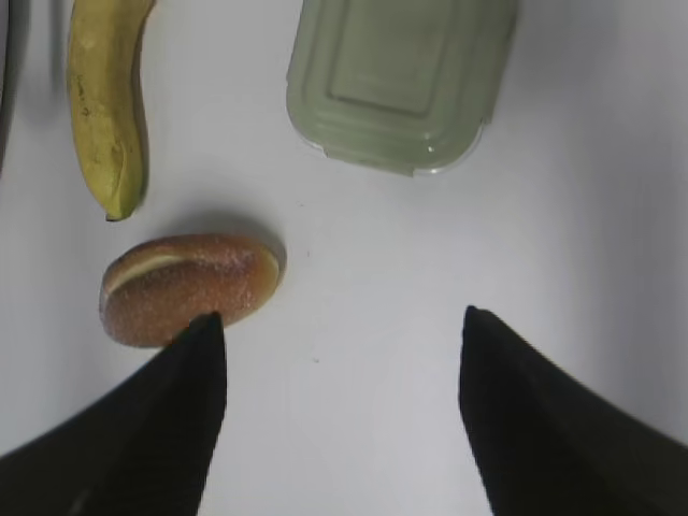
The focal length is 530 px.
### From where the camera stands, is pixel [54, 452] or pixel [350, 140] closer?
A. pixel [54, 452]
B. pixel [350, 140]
A. pixel [54, 452]

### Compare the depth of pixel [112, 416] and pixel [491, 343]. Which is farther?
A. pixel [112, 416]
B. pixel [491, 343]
B. pixel [491, 343]

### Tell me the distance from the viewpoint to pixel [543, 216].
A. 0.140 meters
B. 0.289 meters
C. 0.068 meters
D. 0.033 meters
B. 0.289 meters

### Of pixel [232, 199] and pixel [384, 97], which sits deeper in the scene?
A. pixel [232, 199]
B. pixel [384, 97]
A. pixel [232, 199]

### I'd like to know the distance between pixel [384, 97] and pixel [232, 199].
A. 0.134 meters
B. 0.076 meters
A. 0.134 meters

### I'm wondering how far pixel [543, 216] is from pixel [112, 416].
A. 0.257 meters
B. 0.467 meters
A. 0.257 meters

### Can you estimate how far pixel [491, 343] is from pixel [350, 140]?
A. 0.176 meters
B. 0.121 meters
A. 0.176 meters

